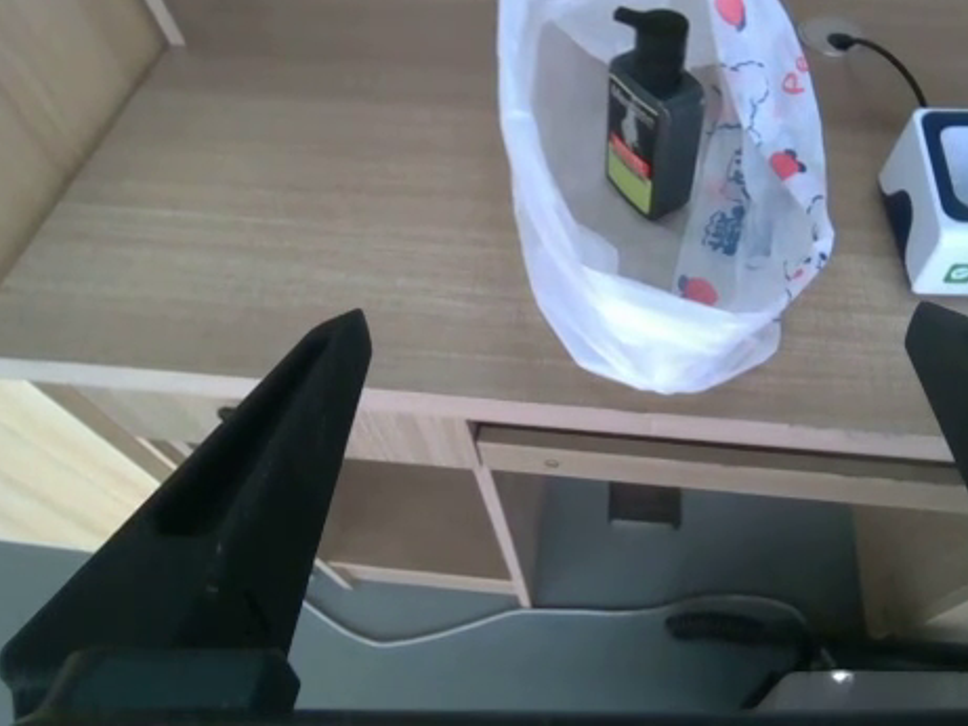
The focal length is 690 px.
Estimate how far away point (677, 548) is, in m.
1.082
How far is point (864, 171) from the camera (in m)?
0.522
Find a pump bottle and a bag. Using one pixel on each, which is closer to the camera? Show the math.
Pump bottle: pixel (649, 129), depth ≈ 42.8 cm
Bag: pixel (551, 244), depth ≈ 35.8 cm
Comparison: 35.8 < 42.8
Closer: bag
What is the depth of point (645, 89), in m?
0.419
